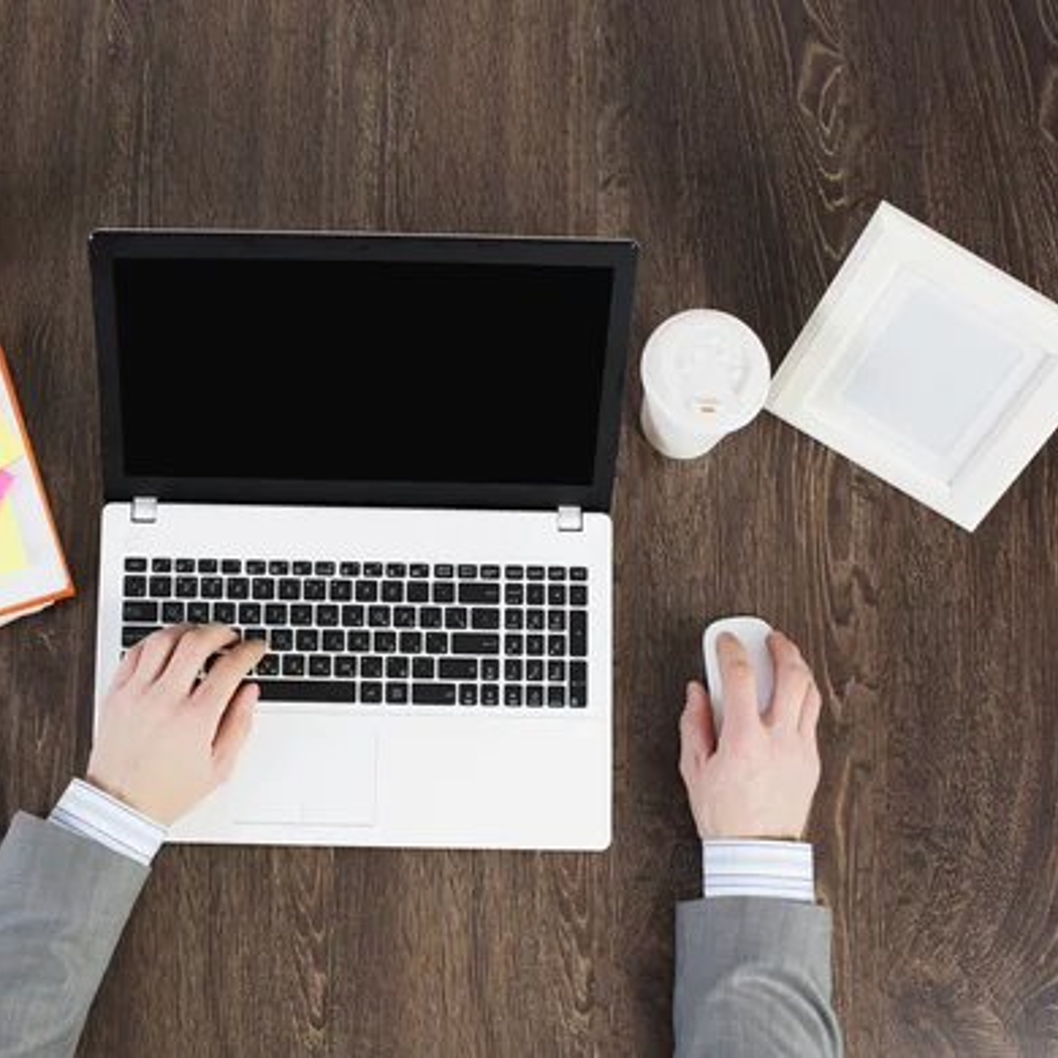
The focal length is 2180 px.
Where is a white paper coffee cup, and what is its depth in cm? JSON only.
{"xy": [701, 381], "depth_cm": 156.9}
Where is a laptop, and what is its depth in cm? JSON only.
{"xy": [378, 519], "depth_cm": 160.8}
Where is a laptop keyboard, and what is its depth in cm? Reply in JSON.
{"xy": [383, 625], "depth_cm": 160.0}
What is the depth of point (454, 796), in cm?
158.4
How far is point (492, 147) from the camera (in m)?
1.686
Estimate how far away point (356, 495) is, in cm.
160.3
